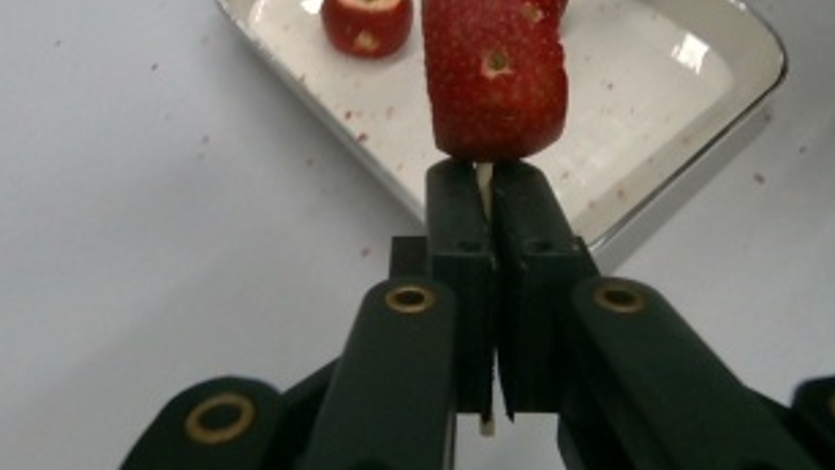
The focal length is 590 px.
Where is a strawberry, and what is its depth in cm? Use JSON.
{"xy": [493, 47], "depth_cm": 8.0}
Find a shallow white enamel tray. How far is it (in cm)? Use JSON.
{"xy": [675, 63], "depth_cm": 21.0}
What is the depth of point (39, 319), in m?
0.14
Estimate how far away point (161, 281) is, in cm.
14.3
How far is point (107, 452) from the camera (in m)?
0.12
